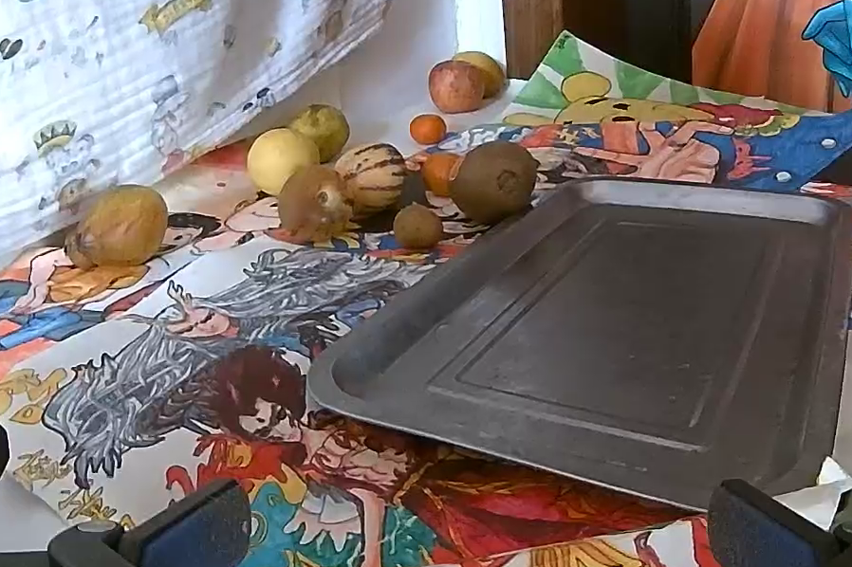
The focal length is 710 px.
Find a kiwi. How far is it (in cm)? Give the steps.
Pixel: (494, 181)
Edges: (477, 221), (514, 143)
Span in the image = √((514 − 477)² + (221 − 143)²) = 86 px
Real span ≈ 5.5 cm
Distance from the camera = focal length × real span / span in the image = 710 × 5.5 / 86 = 45.4 cm
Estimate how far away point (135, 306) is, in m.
0.38
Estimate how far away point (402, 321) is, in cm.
32.9
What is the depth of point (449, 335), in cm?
33.3
